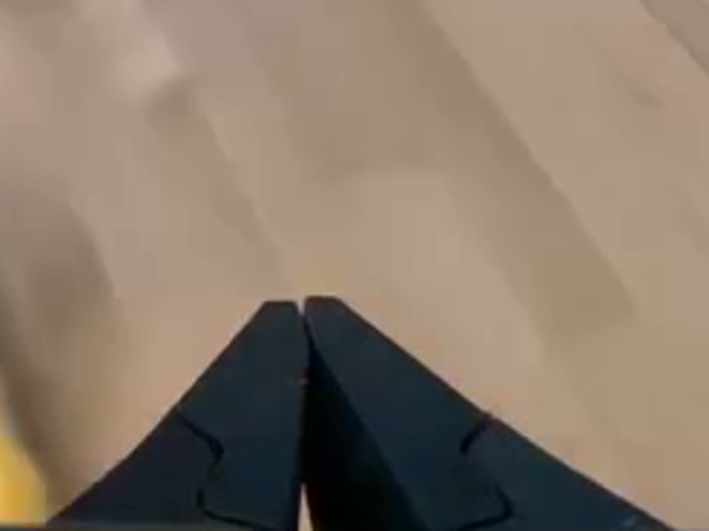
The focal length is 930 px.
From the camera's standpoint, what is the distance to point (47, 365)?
1.696 ft

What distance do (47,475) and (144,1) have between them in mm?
299

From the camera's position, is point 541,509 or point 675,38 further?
point 675,38

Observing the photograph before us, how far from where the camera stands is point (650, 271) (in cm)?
47.5

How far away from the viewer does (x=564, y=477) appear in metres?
0.07

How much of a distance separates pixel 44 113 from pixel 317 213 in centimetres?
19.7

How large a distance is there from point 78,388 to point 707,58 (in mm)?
377

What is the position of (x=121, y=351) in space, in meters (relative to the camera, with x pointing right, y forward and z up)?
(-0.131, 0.511, -0.048)

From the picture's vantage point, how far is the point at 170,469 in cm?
6.5

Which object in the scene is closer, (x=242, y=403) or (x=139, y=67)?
(x=242, y=403)

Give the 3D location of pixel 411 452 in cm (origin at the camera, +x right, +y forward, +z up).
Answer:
(0.4, 7.0, -1.3)

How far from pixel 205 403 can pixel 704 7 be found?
19.58 inches

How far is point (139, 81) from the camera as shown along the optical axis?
56.2 cm

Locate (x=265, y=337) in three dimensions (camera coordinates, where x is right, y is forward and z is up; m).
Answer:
(-0.009, 0.092, -0.007)

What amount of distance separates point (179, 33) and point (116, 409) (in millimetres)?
235

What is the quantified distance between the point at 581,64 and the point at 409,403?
46.4 cm

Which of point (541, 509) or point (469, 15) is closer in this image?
point (541, 509)

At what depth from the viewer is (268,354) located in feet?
0.29

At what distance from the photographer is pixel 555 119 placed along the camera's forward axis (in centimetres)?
50.6

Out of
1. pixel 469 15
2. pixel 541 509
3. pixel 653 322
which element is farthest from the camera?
pixel 469 15

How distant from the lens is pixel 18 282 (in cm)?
53.6

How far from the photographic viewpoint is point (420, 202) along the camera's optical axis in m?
0.51

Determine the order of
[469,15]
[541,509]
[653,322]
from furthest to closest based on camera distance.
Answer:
[469,15]
[653,322]
[541,509]
